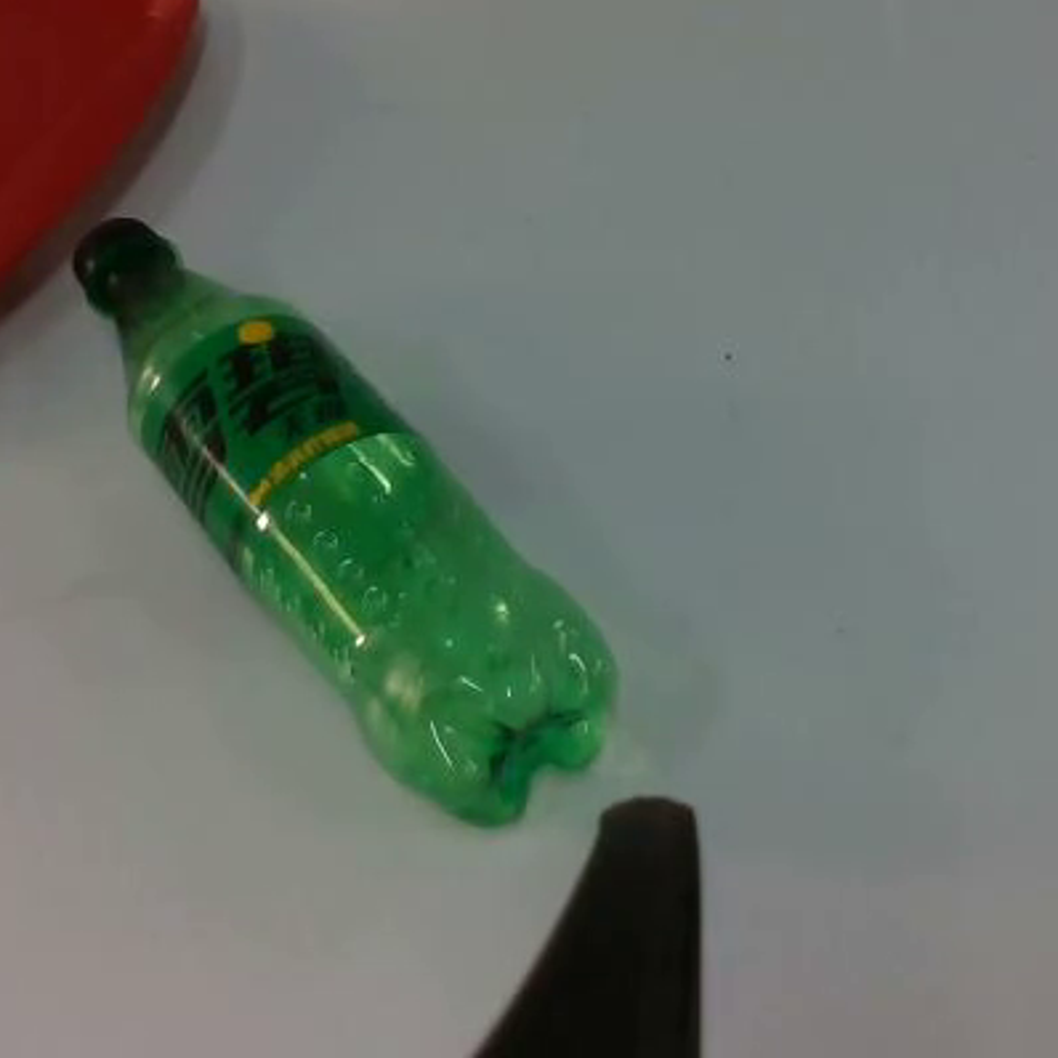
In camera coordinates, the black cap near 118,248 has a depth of 20 inches.
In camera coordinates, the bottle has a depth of 16 inches.
